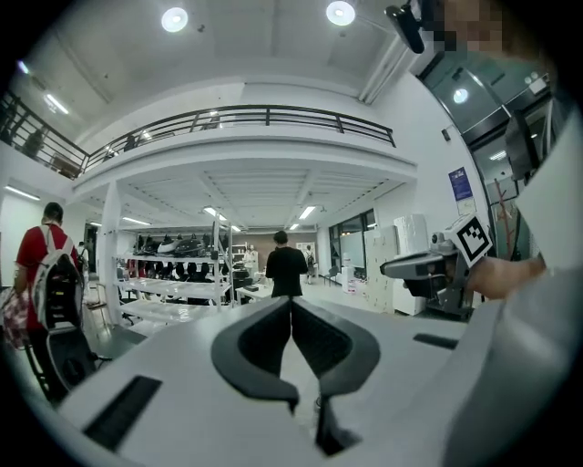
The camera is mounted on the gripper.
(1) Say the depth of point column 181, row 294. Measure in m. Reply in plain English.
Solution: From the look of it, point column 181, row 294 is 1.29 m from the camera.
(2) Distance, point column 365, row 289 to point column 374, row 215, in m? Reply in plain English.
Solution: distance from point column 365, row 289 to point column 374, row 215 is roughly 2.04 m
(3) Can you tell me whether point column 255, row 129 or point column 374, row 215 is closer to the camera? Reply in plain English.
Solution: Out of point column 255, row 129 and point column 374, row 215, closest to the camera is point column 255, row 129.
